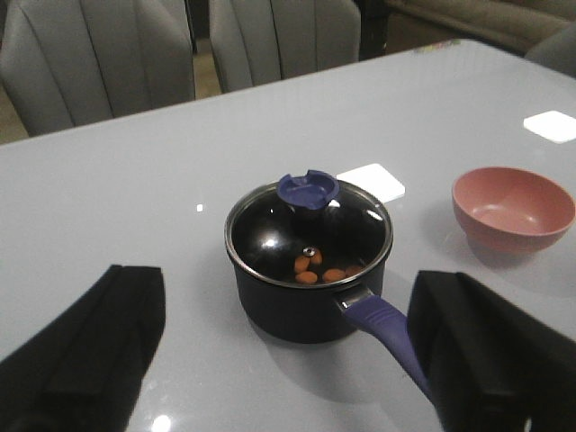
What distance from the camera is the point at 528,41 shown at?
4.925 feet

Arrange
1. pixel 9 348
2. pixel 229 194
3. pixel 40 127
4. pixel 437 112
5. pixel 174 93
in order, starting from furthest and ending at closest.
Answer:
1. pixel 174 93
2. pixel 40 127
3. pixel 437 112
4. pixel 229 194
5. pixel 9 348

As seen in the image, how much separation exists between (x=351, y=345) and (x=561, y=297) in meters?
0.240

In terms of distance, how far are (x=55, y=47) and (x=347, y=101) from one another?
2.568ft

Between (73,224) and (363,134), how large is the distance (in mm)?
495

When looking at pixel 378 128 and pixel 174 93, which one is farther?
pixel 174 93

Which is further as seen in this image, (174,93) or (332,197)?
(174,93)

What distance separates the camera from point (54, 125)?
3.810 ft

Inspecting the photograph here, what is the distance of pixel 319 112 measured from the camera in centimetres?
88.3

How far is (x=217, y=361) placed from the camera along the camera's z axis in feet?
1.450

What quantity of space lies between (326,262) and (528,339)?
0.383m

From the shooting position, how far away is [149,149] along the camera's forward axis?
0.785 metres

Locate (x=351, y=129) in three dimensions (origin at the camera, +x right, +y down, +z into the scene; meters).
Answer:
(0.117, -0.127, 0.824)

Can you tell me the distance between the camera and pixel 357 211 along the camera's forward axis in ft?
1.569

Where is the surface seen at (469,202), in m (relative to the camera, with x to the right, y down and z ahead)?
(0.231, 0.007, 0.569)

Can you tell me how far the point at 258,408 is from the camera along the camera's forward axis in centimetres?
40.2

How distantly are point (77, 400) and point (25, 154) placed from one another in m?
0.840

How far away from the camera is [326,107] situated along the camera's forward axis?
0.901m

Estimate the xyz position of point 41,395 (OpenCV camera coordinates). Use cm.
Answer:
(-3.8, 3.1, 6.9)

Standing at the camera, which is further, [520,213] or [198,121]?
[198,121]

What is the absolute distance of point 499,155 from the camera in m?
0.733

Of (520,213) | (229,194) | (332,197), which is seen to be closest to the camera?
(332,197)

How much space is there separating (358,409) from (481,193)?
0.322m
